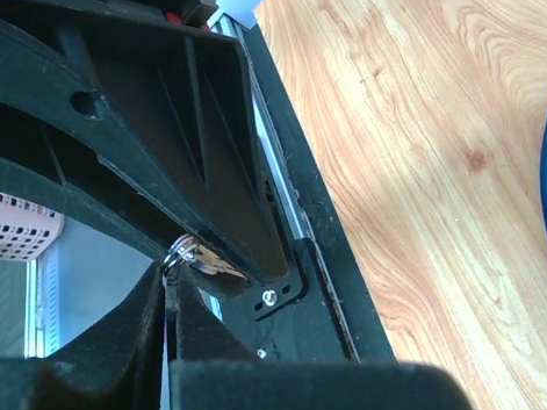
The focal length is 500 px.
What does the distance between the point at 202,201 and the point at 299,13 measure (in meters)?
0.47

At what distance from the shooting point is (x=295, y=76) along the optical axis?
542mm

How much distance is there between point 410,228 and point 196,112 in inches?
11.29

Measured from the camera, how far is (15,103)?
0.12 m

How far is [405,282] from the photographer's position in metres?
0.39

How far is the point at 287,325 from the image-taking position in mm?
451

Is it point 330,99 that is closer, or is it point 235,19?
point 330,99

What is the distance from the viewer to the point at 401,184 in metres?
0.42

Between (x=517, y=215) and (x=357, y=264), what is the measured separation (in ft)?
0.41

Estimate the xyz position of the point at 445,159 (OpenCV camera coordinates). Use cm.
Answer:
(12.6, -3.4, 40.2)

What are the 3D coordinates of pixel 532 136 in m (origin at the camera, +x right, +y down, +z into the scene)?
(0.171, -0.046, 0.367)

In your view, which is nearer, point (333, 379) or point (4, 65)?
point (333, 379)

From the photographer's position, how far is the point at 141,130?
13.2cm

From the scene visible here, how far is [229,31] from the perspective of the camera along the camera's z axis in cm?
65.2

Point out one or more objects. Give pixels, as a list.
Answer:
- key ring (181, 247)

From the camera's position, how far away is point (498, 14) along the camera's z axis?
40.8cm

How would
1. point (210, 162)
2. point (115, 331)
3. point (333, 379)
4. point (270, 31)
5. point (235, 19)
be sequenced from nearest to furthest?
1. point (333, 379)
2. point (115, 331)
3. point (210, 162)
4. point (270, 31)
5. point (235, 19)

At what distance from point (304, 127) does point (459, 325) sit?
238 millimetres
